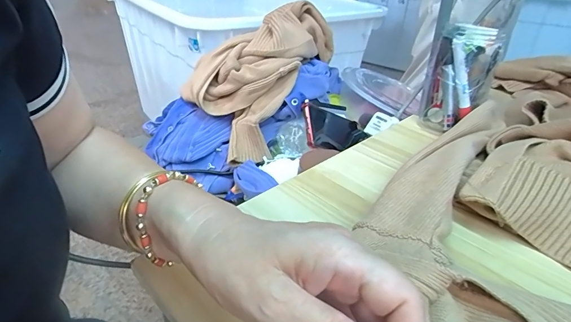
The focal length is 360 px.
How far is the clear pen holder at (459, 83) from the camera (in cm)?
53.6
